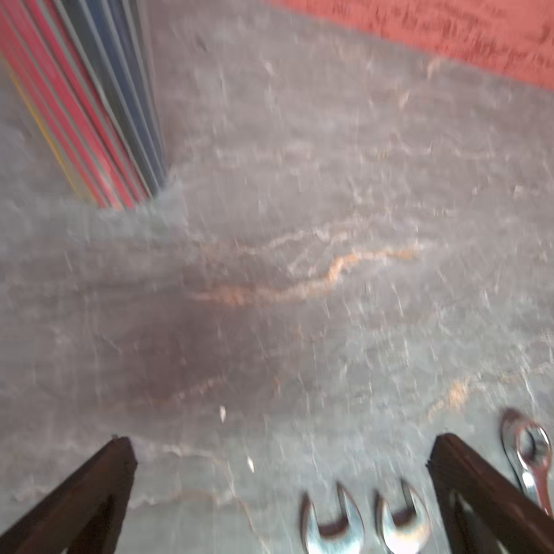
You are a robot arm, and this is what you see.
fingertips to the small wrench at (531, 464), full move in tool frame pls
No need to be exact. Answer: right 16 cm / down 11 cm / forward 7 cm
